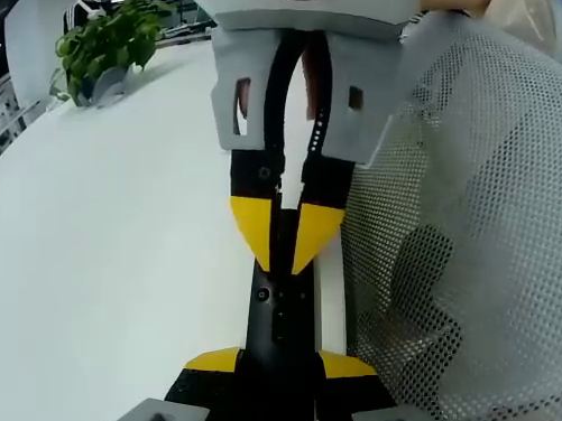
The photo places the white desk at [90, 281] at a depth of 137 mm.
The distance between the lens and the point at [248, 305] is 138 mm.
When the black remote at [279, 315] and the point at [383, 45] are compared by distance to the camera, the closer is the point at [383, 45].
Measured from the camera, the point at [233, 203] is 121 mm away.
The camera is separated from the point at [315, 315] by 129 mm.
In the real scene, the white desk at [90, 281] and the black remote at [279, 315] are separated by 153 mm, point to point.
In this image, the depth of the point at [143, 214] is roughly 186 mm.
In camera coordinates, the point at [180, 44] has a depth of 1176 mm.
